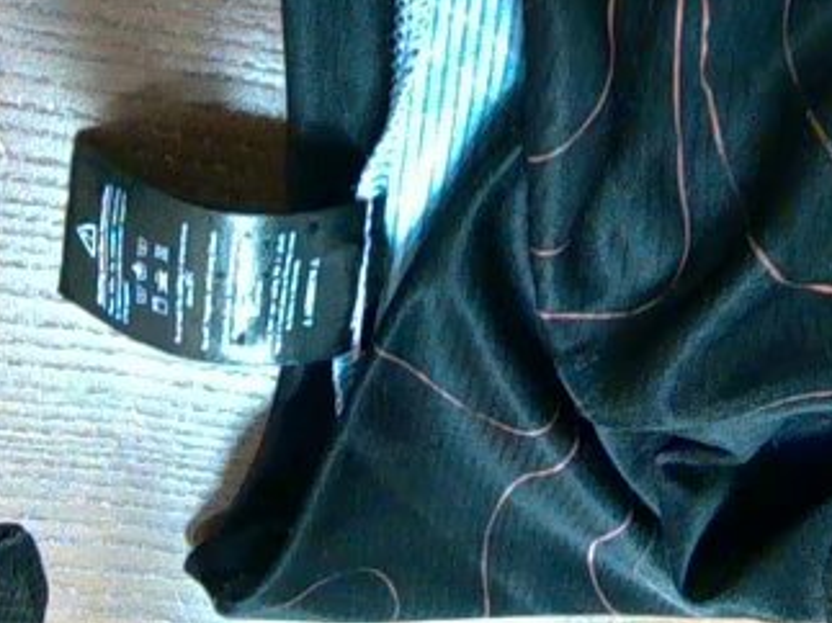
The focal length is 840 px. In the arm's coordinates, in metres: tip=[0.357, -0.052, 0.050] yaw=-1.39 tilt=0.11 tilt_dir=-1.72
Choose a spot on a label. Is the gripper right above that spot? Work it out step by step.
Label: at (227, 284)
Spot straight below the gripper: (400, 328)
Gap right in the picture ≈ -0.026 m
Gap up in the picture ≈ 0.012 m
Picture right, in the arm's axes = (cos(yaw), sin(yaw)) = (cos(-1.39), sin(-1.39)) = (0.180, -0.984)
Picture up, in the arm's axes = (-sin(yaw), cos(yaw)) = (0.984, 0.180)
Move = gap right × picture right + gap up × picture up = -0.026 × (0.180, -0.984) + 0.012 × (0.984, 0.180) = (0.007, 0.028) m
Goal = tip + move = (0.357, -0.052) + (0.007, 0.028) = (0.364, -0.024) m
Distance to move = √(0.007² + 0.028²) = 0.029 m
Lined up (within 0.02 m)? 0.029 ≥ 0.02, so no
